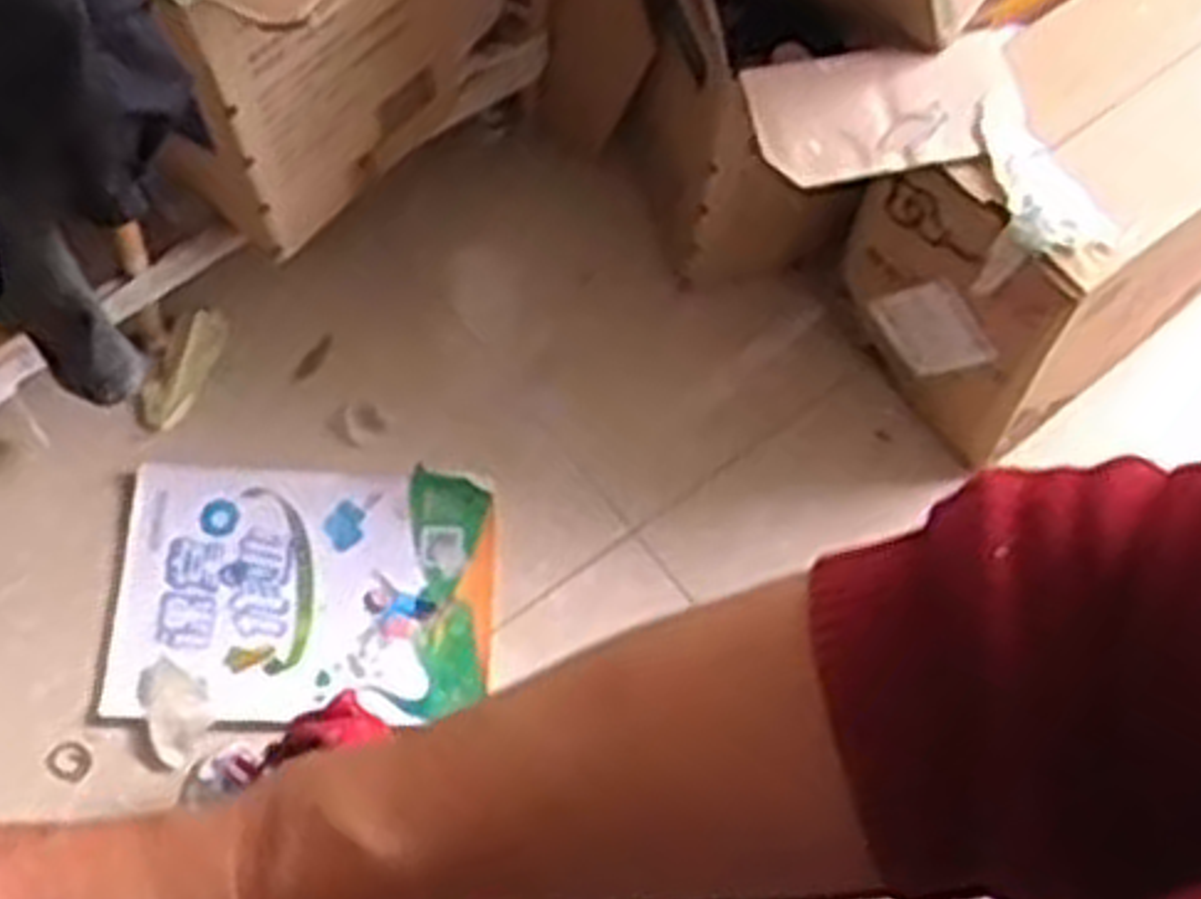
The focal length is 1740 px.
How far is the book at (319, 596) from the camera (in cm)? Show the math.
Edge pixels: (112, 596), (494, 599)
Real span: about 30.6 cm
Span in pixels = sqrt((494 - 112)^2 + (599 - 596)^2) = 382 px
Distance = focal length * real span / span in pixels = 1740 * 30.6 / 382 = 139.4 cm
